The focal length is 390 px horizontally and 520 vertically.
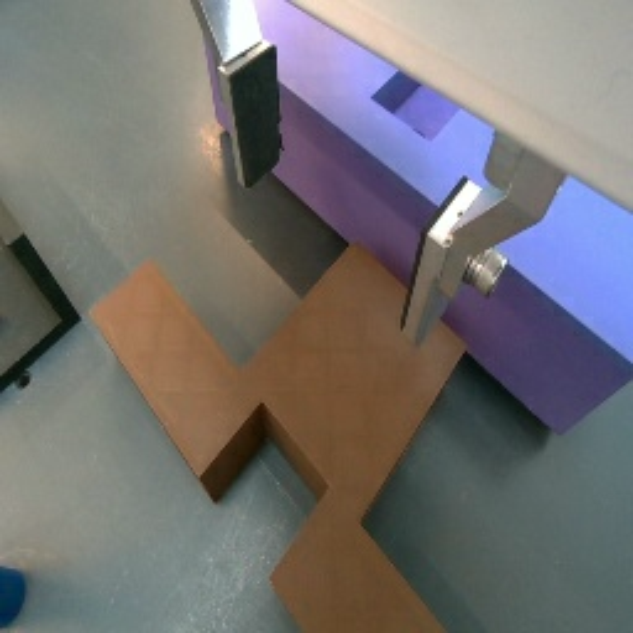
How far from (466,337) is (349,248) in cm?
6.2

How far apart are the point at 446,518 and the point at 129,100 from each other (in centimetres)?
26.8

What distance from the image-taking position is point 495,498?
16.1cm

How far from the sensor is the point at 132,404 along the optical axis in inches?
6.84

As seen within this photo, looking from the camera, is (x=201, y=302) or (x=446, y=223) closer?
(x=446, y=223)

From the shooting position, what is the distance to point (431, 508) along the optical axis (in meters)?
0.159

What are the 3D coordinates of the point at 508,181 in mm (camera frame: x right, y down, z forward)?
(48, -25, 93)

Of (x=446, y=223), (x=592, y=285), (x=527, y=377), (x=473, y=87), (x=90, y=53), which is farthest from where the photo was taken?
(x=90, y=53)

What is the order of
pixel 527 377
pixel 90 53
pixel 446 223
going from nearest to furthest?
pixel 446 223
pixel 527 377
pixel 90 53

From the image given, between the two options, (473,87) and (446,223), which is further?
(446,223)

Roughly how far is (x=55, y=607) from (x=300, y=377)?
0.111m

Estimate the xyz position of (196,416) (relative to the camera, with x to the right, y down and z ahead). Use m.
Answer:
(-0.041, 0.028, 0.141)

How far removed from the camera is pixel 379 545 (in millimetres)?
153

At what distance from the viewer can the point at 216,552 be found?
15.0 cm

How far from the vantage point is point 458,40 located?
0.065m

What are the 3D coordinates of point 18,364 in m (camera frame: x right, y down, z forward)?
(-0.133, 0.017, 0.175)

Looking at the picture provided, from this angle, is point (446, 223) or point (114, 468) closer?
point (446, 223)

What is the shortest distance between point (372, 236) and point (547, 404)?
9.5 cm

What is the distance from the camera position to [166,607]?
142 mm

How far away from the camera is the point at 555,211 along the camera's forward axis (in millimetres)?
154

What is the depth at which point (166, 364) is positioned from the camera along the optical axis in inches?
5.86

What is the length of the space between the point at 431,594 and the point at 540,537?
0.163ft

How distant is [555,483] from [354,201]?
129 mm
